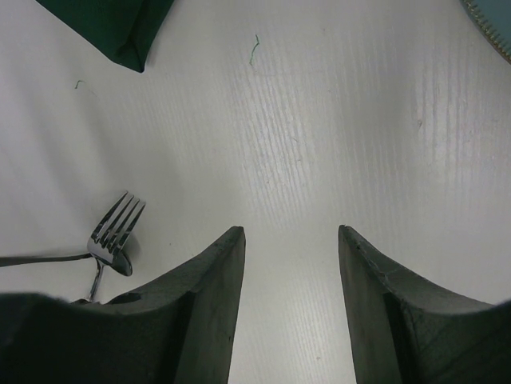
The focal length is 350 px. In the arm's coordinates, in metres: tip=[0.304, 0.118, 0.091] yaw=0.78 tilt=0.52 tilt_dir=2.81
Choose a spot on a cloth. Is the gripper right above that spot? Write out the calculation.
Cloth: at (117, 24)
Going straight down, the gripper lands at: (323, 167)
Offset right in the picture ≈ -0.108 m
Offset up in the picture ≈ 0.083 m
Picture right, in the arm's axes = (cos(yaw), sin(yaw)) = (cos(0.78), sin(0.78)) = (0.711, 0.703)
Picture up, in the arm's axes = (-sin(yaw), cos(yaw)) = (-0.703, 0.711)
Move = offset right × picture right + offset up × picture up = -0.108 × (0.711, 0.703) + 0.083 × (-0.703, 0.711) = (-0.135, -0.017) m
New position = tip + move = (0.304, 0.118) + (-0.135, -0.017) = (0.169, 0.101) m
Length of the move = √((-0.135)² + (-0.017)²) = 0.136 m
Lined up (within 0.02 m)? 0.136 ≥ 0.02, so no
